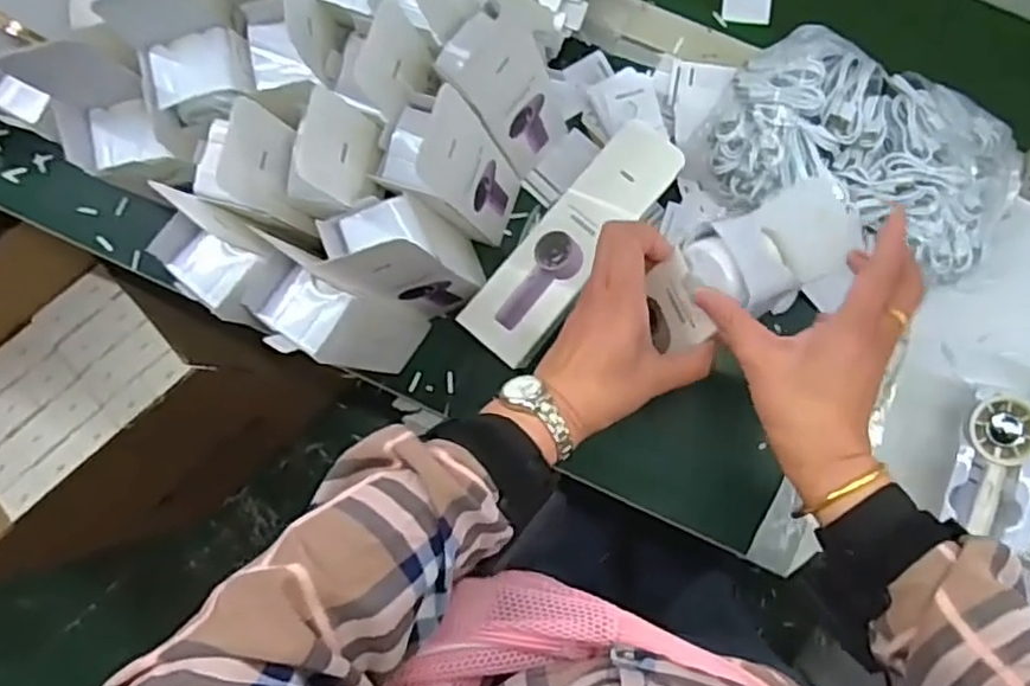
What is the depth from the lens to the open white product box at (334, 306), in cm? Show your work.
Edge pixels: (261, 236), (428, 318)
True span parallel to the image plane ≈ 15.4 cm
Span in the image = √((428 - 261)² + (318 - 236)²) = 186 px
Focal length ≈ 730 px
Distance from the camera = focal length · true span / span in the image = 730 · 15.4 / 186 = 60.4 cm
